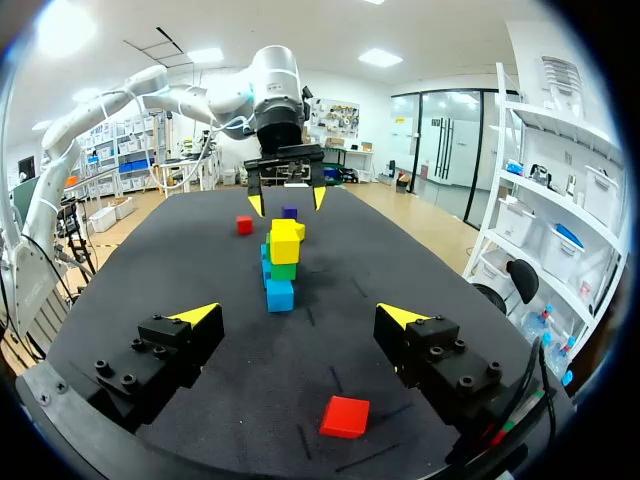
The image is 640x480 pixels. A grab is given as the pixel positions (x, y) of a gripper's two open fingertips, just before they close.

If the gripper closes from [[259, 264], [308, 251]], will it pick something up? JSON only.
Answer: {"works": true}

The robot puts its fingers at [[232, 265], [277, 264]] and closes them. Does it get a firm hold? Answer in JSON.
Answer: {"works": false, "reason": "finger_hits_object"}

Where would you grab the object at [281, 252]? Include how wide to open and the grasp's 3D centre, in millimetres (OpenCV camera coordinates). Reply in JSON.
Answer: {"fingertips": [[262, 255], [305, 254]], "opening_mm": 52, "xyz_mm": [-27, 26, 253]}

